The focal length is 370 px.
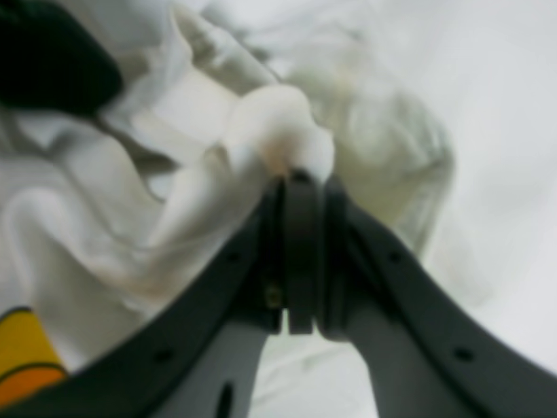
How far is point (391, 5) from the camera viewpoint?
19.7 cm

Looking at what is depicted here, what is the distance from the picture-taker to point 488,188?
0.192 metres

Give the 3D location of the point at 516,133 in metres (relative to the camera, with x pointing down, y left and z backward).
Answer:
(-0.041, -0.130, -0.193)

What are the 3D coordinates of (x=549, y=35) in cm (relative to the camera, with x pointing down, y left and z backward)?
(-9.7, -15.1, -19.6)

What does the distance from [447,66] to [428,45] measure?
0.015 m

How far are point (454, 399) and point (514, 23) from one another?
22.2 centimetres

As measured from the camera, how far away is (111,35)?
19.6cm

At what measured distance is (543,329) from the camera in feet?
0.607

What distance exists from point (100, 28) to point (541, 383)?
22.4 cm

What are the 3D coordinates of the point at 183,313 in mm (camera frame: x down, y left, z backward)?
(19, 17, -70)

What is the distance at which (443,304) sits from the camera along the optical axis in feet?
0.220

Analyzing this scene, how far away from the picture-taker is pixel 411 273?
76mm

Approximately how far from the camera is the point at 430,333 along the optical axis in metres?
0.060

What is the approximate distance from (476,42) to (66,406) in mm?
230

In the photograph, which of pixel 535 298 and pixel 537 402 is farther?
pixel 535 298

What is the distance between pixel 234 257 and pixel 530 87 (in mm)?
200

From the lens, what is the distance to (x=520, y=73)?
195 mm

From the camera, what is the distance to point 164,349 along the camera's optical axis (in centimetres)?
6.1

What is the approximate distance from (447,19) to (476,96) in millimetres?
44
